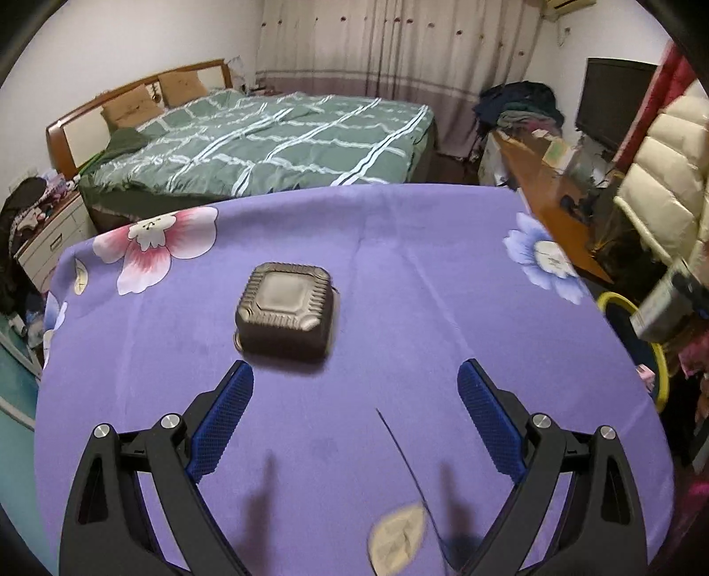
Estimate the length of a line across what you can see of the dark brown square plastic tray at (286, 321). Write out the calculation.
Real size ≈ 6.5 cm
Edges: (280, 357), (290, 263)
Size in pixels = √((290 - 280)² + (357 - 263)²) = 95 px
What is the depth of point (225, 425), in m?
0.08
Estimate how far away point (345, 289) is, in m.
0.21
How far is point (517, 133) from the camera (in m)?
1.44
